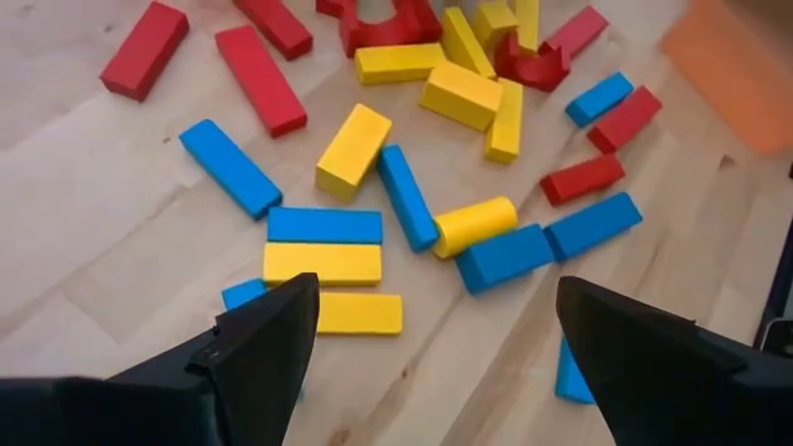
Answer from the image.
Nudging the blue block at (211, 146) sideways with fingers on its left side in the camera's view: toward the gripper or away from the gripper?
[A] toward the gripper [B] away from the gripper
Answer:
A
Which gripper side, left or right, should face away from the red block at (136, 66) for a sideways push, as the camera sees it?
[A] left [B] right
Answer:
B
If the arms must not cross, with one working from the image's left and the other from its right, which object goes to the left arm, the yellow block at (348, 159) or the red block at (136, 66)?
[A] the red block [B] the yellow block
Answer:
A
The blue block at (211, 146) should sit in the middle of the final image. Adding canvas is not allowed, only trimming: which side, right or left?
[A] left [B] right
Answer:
B
